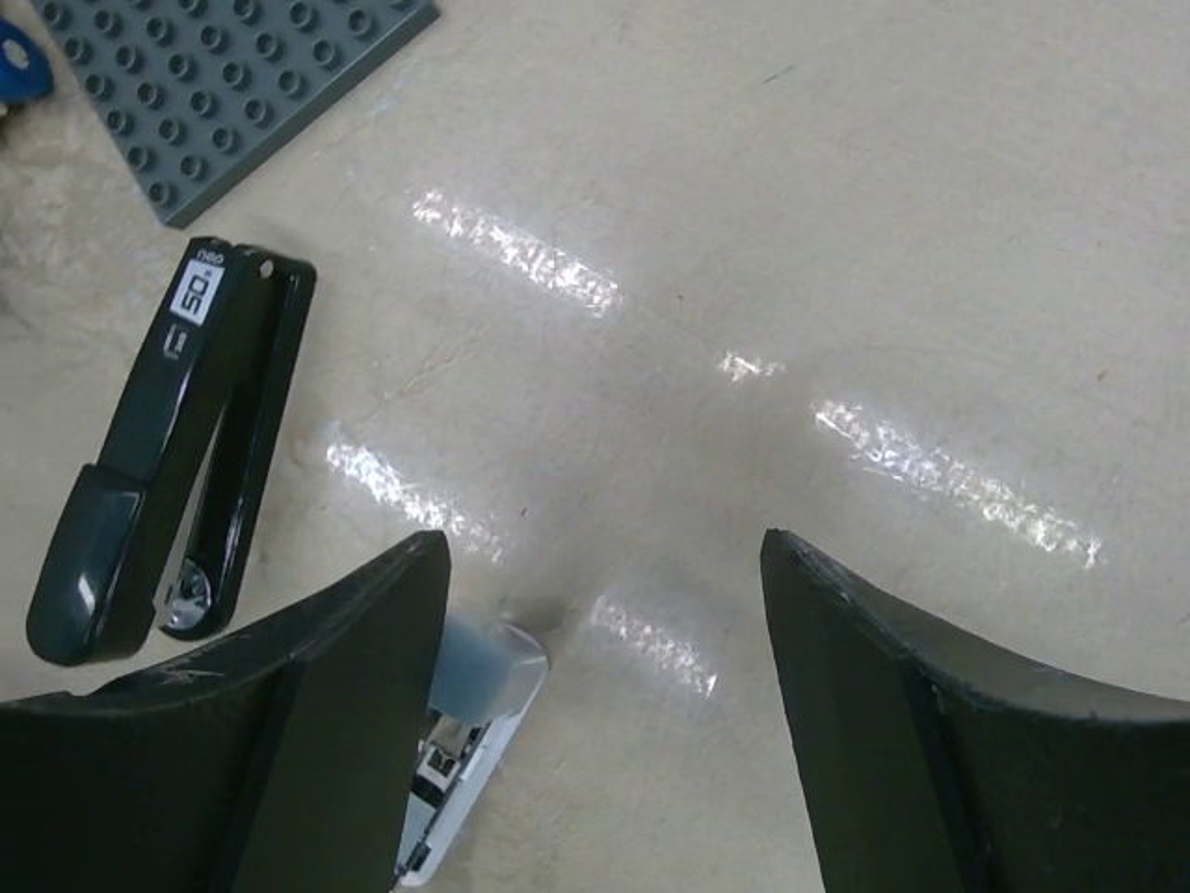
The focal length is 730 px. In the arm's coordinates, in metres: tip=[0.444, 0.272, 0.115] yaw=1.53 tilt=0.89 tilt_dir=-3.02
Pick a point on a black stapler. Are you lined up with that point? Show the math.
Black stapler: at (151, 540)
Where the gripper would land if lowered vertically: (665, 509)
Offset right in the image: about -0.161 m
Offset up in the image: about -0.009 m
Image right, in the arm's axes = (cos(yaw), sin(yaw)) = (cos(1.53), sin(1.53)) = (0.041, 0.999)
Image up, in the arm's axes = (-sin(yaw), cos(yaw)) = (-0.999, 0.041)
Move = offset right * image right + offset up * image up = -0.161 * (0.041, 0.999) + (-0.009) * (-0.999, 0.041) = (0.002, -0.161) m
New position = tip + move = (0.444, 0.272) + (0.002, -0.161) = (0.446, 0.111) m
Distance to move = sqrt(0.002^2 + (-0.161)^2) = 0.161 m
Lined up (within 0.02 m)? 0.161 >= 0.02, so no
